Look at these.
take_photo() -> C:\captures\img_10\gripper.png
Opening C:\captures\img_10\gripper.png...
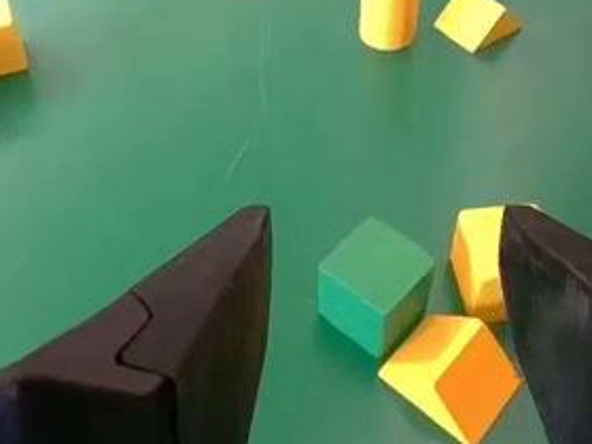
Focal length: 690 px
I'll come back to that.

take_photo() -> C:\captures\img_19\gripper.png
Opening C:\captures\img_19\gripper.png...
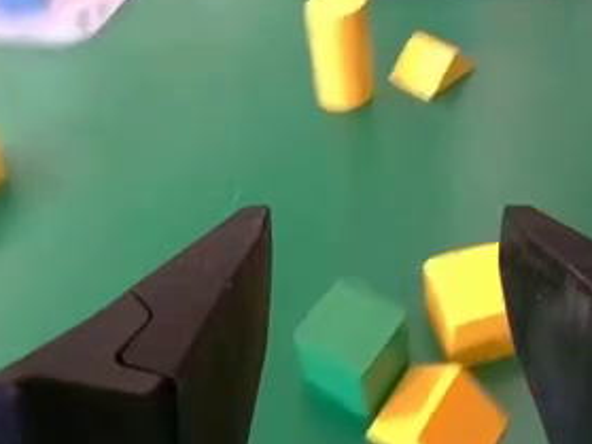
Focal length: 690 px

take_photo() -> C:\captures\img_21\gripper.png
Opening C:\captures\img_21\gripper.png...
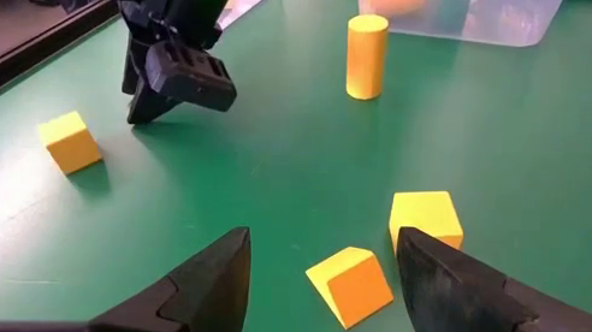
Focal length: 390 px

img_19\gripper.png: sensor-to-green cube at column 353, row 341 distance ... 23.6 centimeters
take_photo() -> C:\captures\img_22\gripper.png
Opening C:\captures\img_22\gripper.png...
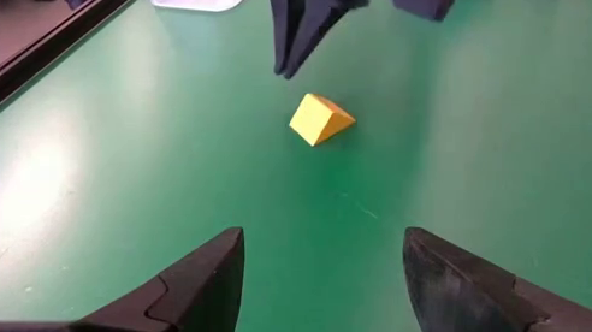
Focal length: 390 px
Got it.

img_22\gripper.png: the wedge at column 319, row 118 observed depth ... 26.9 centimeters
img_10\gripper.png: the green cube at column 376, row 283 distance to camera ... 22.9 centimeters
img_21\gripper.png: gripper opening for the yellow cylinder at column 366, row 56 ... 2.9 centimeters
